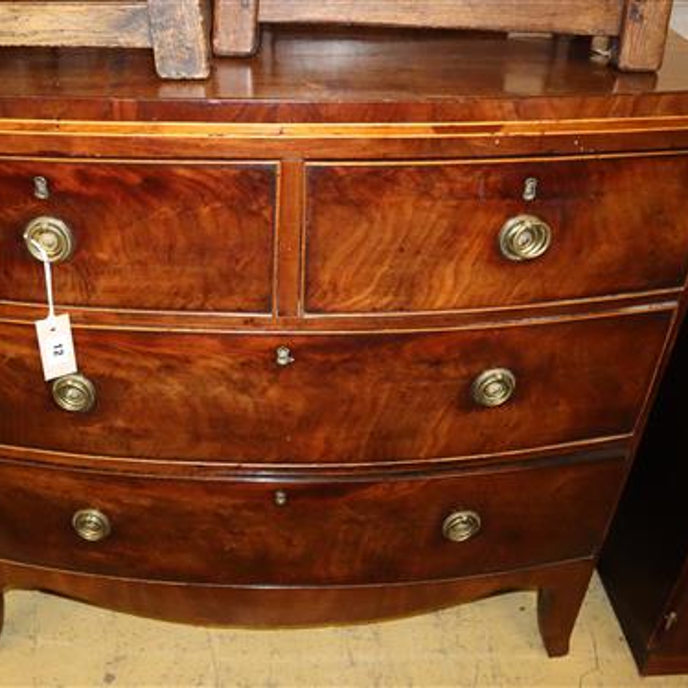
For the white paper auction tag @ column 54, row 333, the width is 0.04 meters.
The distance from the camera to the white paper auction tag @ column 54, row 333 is 1.53 meters.
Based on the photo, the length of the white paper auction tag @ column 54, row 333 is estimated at 0.16 meters.
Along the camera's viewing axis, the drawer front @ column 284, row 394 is 1.58 meters out.
